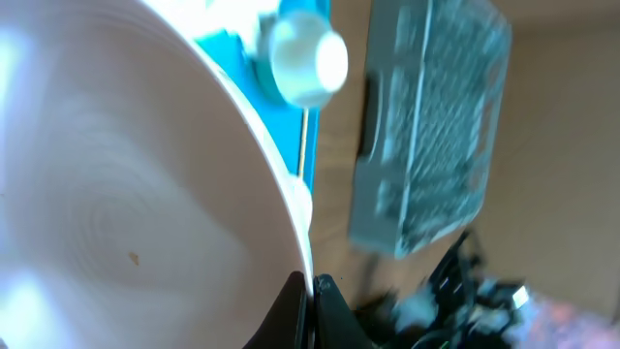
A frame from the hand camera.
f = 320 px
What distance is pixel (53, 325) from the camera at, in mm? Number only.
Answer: 134
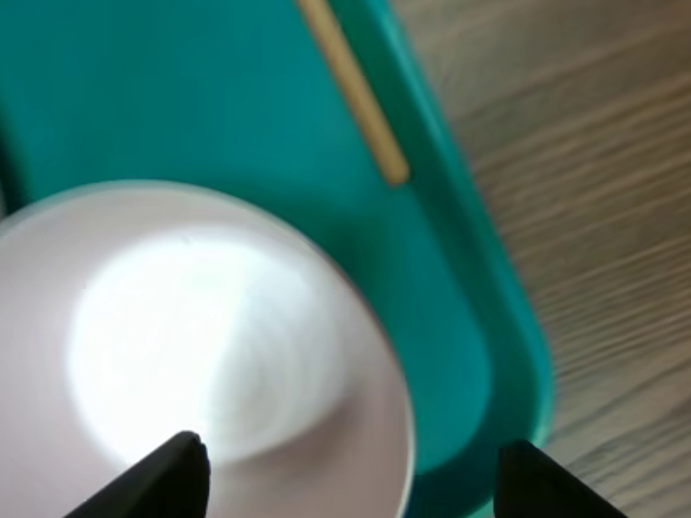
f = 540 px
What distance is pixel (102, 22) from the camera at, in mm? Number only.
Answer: 158
